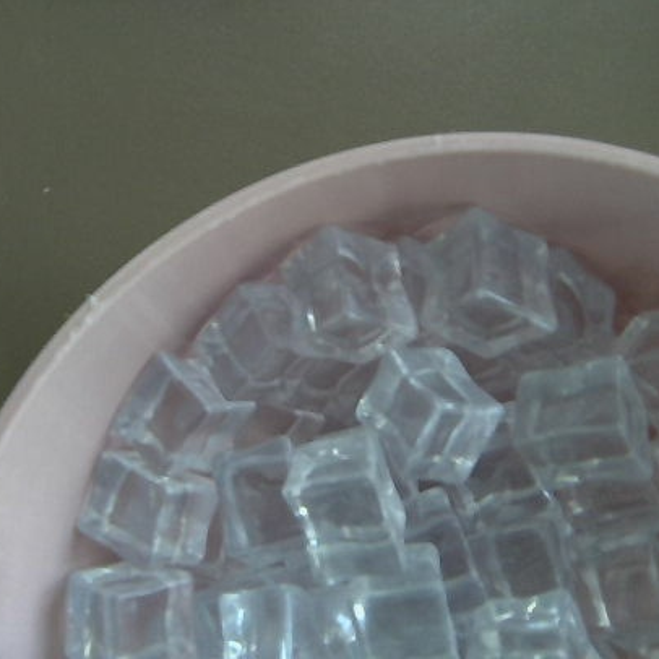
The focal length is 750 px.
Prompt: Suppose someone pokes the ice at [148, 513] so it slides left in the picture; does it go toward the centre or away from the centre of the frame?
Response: Away from the centre

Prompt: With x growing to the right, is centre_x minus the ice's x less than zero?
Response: No

